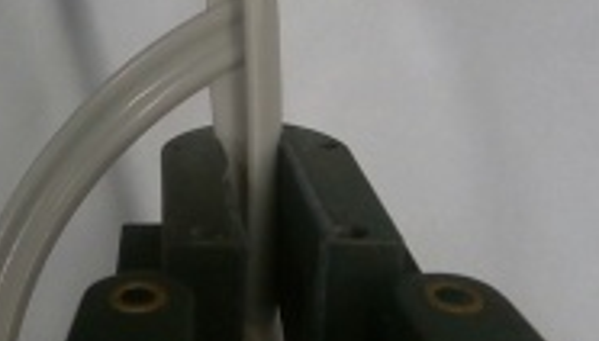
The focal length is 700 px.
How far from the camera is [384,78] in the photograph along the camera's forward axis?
0.712ft

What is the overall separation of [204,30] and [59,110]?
12.9 centimetres

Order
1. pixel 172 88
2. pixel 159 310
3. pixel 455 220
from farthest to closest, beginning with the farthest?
pixel 455 220 > pixel 172 88 > pixel 159 310

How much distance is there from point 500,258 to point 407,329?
0.461ft

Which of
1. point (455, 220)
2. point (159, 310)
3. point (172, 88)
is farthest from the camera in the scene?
point (455, 220)

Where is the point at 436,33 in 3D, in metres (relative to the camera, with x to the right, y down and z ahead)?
(0.041, -0.042, 0.223)

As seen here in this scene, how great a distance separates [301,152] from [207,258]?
2.3 cm

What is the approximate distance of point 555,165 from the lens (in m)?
0.213

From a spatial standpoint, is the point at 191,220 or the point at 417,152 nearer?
the point at 191,220

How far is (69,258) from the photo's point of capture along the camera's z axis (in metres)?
0.193

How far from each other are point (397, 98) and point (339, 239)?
0.476 ft

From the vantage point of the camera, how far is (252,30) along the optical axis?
0.299ft

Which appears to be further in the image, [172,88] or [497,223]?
[497,223]

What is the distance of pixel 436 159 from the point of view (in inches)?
8.30

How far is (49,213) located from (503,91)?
0.164 metres

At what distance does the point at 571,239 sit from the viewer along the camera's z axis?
207 mm

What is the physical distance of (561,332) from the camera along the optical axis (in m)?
0.199

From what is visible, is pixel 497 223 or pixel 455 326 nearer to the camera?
pixel 455 326

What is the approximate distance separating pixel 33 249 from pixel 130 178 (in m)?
0.117

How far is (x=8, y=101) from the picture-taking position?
204 mm

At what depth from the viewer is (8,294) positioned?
3.32 inches

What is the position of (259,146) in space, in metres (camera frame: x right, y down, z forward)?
(-0.005, -0.003, 0.092)

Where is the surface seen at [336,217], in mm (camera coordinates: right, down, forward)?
(4, 5, 79)
